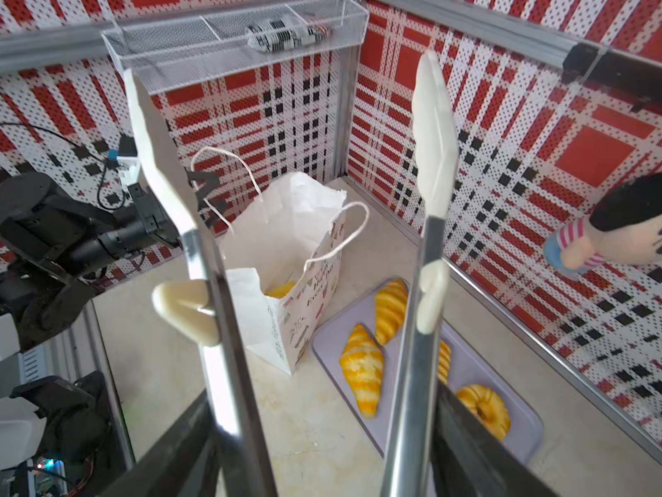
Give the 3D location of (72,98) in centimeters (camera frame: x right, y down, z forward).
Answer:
(-40.3, -21.8, 41.4)

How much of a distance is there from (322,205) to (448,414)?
16.75 inches

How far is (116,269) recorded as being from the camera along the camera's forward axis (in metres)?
0.635

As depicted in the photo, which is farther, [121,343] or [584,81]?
[121,343]

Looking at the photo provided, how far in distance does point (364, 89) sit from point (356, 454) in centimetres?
74.6

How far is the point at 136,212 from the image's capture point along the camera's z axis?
1.132 ft

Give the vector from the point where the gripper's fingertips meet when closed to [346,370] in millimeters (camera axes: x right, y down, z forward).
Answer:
(30, 162, 426)

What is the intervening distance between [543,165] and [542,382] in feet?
1.290

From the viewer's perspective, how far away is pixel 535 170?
50.7 centimetres

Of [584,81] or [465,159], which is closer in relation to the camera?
[584,81]

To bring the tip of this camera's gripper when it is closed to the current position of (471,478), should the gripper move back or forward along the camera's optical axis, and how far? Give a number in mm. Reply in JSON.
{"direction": "back", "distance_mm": 32}

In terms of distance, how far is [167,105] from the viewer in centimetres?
50.4

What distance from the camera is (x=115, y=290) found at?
603mm

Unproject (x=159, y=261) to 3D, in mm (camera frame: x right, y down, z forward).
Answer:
(-443, 31, 700)

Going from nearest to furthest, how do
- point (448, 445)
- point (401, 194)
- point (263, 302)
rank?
point (448, 445), point (263, 302), point (401, 194)

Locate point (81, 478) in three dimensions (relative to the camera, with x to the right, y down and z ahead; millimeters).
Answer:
(-379, 325, 412)

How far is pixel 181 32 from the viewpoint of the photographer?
16.56 inches

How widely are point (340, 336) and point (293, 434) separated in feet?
0.607

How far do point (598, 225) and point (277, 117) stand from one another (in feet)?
2.058

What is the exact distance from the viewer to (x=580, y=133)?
43.4 cm

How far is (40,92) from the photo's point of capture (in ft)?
1.276

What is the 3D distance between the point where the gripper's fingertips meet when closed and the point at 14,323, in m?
0.364

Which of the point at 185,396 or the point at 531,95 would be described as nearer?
the point at 531,95

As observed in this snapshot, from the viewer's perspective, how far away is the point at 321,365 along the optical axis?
1.799 feet

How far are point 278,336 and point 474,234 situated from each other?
514 millimetres

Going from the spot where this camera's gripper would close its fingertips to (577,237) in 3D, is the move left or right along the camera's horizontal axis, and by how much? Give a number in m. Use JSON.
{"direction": "right", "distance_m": 0.356}

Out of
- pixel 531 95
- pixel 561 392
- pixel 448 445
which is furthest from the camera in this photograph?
pixel 561 392
